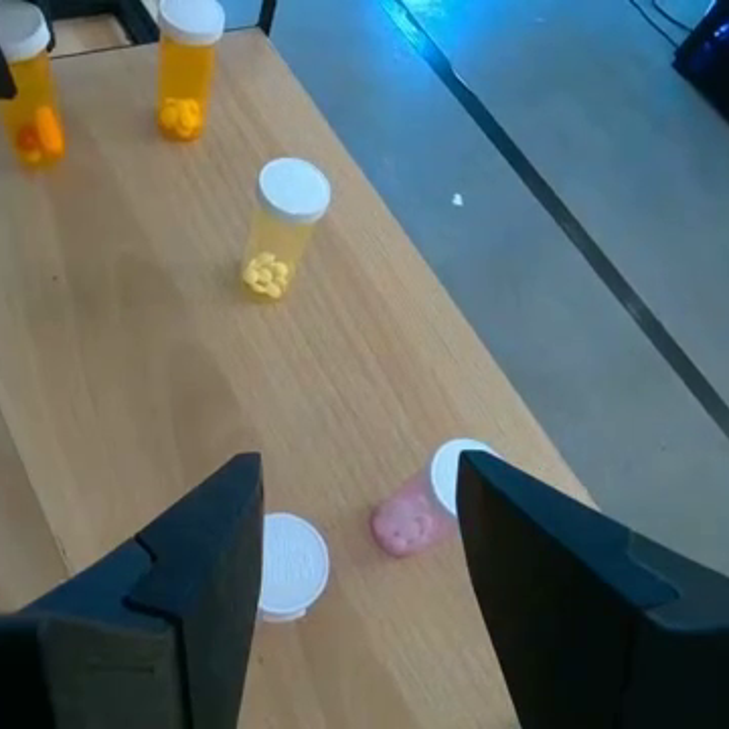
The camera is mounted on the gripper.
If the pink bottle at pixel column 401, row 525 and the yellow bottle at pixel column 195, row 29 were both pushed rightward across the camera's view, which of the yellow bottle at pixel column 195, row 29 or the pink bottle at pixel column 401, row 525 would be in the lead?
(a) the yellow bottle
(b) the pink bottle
b
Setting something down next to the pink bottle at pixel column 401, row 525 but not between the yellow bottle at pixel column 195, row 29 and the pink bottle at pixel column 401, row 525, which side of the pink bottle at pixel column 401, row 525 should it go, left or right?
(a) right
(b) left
a
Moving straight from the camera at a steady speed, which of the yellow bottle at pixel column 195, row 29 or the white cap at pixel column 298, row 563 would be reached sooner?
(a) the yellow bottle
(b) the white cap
b
